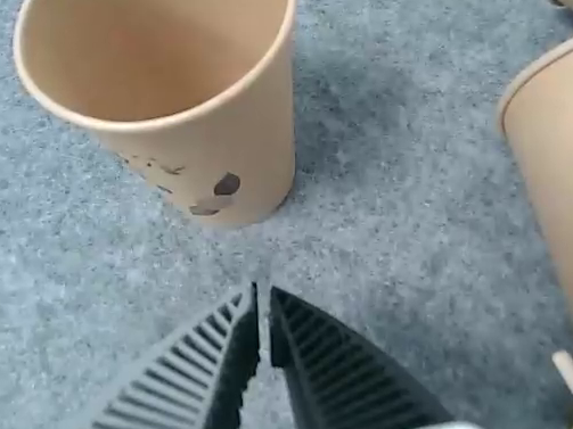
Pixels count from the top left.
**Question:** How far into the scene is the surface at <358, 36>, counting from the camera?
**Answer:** Depth: 19.5 cm.

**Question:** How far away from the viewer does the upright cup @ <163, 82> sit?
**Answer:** About 17.3 cm from the camera.

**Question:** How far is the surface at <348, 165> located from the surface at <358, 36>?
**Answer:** It's about 5.4 cm.

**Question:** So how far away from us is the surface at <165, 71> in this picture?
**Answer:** Approximately 16.9 cm.

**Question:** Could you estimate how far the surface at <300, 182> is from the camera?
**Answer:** 17.7 cm from the camera.

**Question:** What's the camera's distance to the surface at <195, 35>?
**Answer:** The camera is 16.0 cm from the surface at <195, 35>.

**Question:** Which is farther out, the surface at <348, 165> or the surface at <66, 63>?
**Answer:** The surface at <348, 165>, by depth.

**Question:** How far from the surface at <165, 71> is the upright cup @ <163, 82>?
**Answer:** Around 0.5 cm, point to point.

